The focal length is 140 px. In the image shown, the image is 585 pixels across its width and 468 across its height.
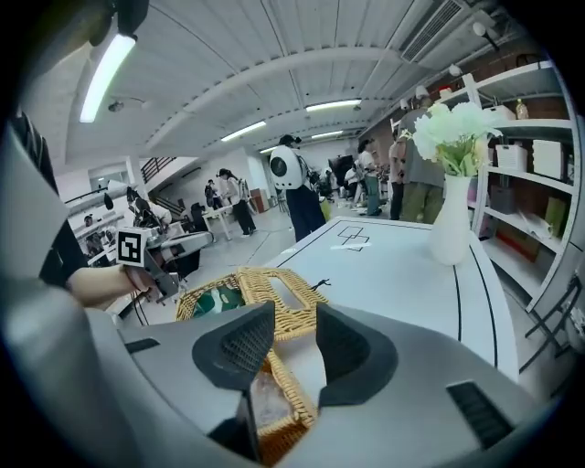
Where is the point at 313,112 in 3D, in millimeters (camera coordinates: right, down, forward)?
(533, -3628, 3286)

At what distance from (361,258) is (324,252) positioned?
0.378ft

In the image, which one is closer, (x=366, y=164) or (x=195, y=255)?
(x=195, y=255)

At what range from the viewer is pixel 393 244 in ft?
1.21

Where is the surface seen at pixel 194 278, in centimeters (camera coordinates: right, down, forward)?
(-174.3, 75.0, 201.9)

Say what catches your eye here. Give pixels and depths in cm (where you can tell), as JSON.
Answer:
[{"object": "box", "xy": [285, 388]}, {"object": "cloth", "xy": [217, 301], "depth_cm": 19.9}, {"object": "lid", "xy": [283, 291], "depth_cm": 29.6}]

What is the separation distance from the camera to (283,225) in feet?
11.21

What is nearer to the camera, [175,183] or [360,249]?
[360,249]

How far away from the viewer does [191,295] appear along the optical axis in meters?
0.21

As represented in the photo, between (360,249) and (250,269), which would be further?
(360,249)

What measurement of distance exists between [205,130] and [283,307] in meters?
4.37

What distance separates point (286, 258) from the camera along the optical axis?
43.6 centimetres

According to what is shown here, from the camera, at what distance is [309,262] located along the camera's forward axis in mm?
391

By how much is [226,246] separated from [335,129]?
18.267 ft

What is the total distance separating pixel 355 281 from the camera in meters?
0.29

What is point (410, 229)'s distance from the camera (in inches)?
16.29

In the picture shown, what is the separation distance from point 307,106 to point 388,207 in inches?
119.63

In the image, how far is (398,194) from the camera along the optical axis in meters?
1.93
